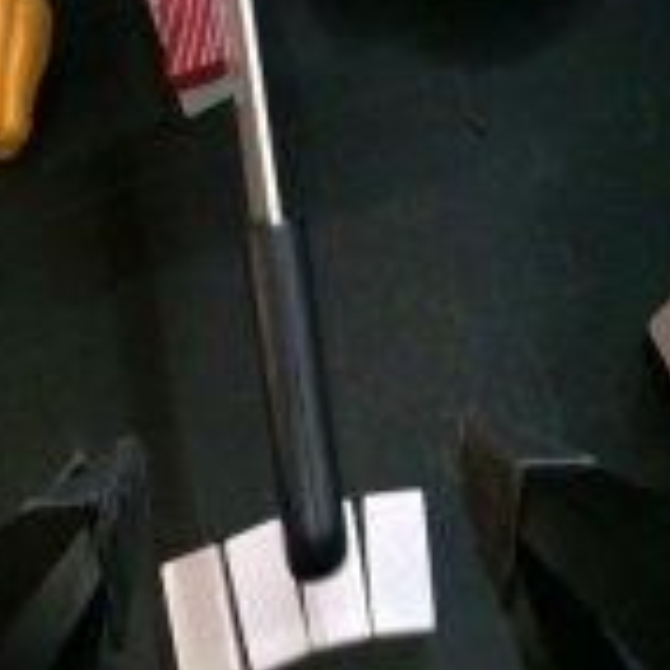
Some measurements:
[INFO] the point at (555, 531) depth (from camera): 110 mm
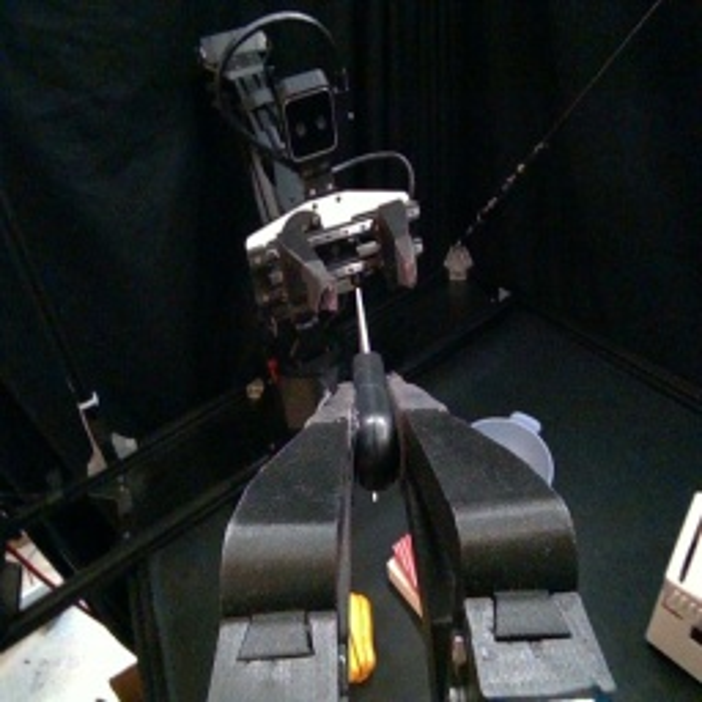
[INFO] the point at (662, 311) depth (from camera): 671 mm
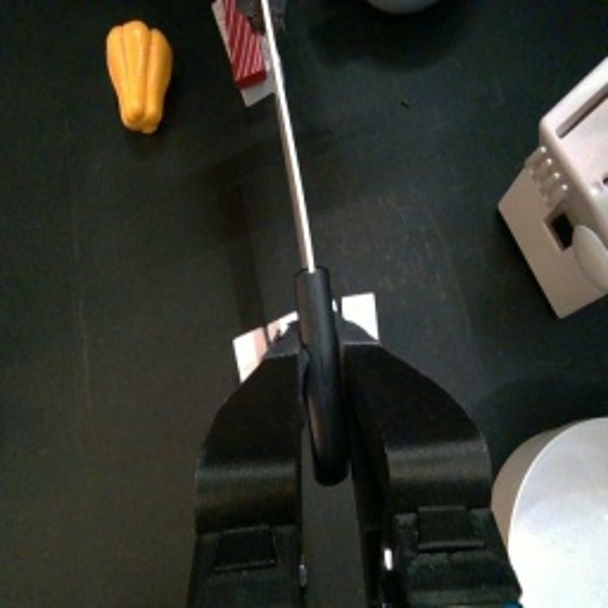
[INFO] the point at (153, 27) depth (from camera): 366 mm
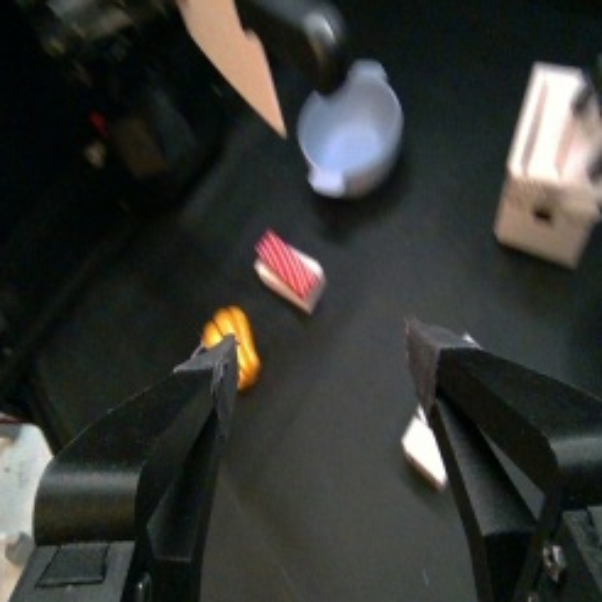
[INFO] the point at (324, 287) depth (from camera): 467 mm
